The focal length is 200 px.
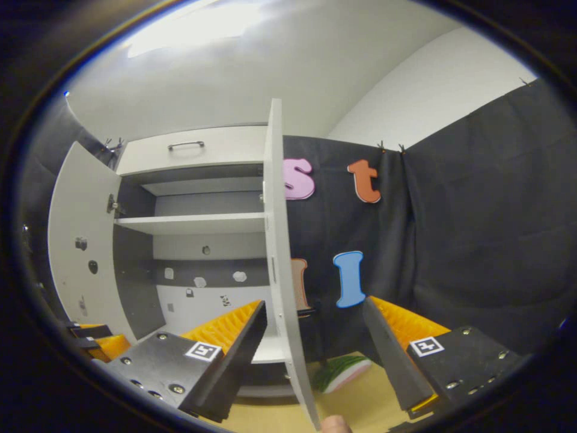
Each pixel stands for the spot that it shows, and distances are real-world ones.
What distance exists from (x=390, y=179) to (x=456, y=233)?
501 mm

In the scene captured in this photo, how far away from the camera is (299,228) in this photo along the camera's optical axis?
2.745 feet

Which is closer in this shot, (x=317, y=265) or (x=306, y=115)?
(x=317, y=265)

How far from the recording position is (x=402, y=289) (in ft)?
2.647

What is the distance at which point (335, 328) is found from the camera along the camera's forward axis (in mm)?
765

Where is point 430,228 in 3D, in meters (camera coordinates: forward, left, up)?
(0.784, -0.713, -0.065)

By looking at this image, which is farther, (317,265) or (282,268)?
(317,265)

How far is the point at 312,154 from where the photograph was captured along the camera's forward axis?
0.943 m

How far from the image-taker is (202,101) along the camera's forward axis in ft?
4.495

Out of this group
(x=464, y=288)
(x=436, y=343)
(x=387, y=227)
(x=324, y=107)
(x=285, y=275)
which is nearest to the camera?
(x=436, y=343)

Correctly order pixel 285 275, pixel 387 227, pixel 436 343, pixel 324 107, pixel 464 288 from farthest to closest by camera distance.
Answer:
pixel 324 107, pixel 387 227, pixel 464 288, pixel 285 275, pixel 436 343

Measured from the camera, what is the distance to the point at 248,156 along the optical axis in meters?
0.491

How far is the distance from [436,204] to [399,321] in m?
0.962

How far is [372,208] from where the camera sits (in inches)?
36.24

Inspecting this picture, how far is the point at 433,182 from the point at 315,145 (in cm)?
66.8

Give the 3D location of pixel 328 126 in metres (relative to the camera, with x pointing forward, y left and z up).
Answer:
(1.991, -0.435, 1.190)

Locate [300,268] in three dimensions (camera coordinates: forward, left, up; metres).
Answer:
(0.800, -0.047, -0.253)

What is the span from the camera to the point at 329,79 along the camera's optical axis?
4.165ft

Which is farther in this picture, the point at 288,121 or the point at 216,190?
the point at 288,121

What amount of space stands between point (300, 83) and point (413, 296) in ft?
6.503

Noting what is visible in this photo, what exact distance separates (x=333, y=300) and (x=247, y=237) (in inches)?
19.86

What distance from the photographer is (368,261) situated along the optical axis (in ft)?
2.799

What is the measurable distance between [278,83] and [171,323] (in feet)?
6.453
